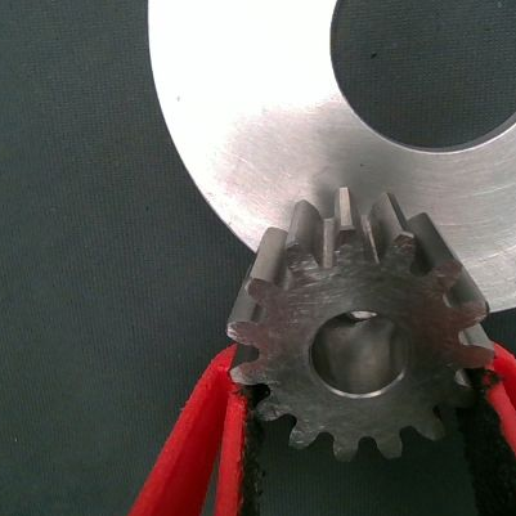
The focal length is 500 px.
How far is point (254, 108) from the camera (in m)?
0.116
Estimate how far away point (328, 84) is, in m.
0.113
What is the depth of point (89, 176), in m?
0.131
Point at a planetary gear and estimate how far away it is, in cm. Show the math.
Pixel: (369, 283)
Edges: (267, 390), (456, 260)
Size in pixels = sqrt((456 - 267)**2 + (390 - 260)**2) = 229 px
True size ~ 3.6 cm
Depth = focal length * true size / size in pixels = 500 * 3.6 / 229 = 7.9 cm
